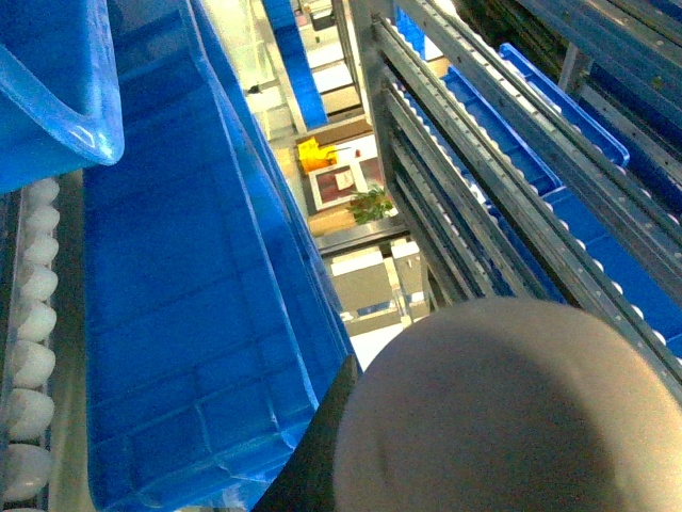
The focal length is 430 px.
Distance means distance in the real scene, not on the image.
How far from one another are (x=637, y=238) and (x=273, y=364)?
40.0 cm

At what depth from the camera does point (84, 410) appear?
32.8 centimetres

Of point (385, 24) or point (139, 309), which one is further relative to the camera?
point (385, 24)

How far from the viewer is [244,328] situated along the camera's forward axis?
32.9cm

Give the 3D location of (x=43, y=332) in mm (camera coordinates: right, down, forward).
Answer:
(-216, 47, 300)

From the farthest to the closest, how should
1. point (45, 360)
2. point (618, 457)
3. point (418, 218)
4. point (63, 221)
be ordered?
point (418, 218)
point (63, 221)
point (45, 360)
point (618, 457)

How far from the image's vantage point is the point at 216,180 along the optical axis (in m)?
0.420

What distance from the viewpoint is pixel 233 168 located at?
0.424 m

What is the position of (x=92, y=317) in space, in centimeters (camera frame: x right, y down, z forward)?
(-21.4, 4.3, 35.4)

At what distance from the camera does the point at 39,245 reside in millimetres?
316

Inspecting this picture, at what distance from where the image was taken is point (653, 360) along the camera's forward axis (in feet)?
1.674

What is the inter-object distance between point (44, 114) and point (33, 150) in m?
0.011

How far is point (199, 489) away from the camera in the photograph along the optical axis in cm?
29.2

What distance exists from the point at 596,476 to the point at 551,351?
0.020 metres

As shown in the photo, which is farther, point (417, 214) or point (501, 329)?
point (417, 214)

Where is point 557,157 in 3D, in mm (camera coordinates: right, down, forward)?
(252, -132, 516)

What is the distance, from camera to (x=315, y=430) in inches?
3.53

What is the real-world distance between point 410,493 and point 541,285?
0.752 meters

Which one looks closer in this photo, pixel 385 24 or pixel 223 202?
pixel 223 202

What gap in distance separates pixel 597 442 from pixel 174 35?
64.0 cm

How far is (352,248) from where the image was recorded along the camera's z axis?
56.31 inches

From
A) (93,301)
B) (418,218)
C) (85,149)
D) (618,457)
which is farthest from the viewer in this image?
(418,218)

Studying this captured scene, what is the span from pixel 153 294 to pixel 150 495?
0.501 ft
